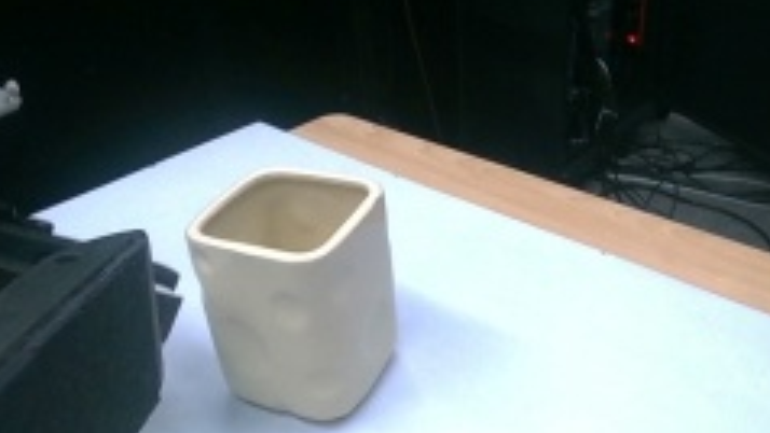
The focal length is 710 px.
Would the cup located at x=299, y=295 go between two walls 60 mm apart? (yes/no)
no
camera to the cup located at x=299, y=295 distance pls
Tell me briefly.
Close to 319 mm.
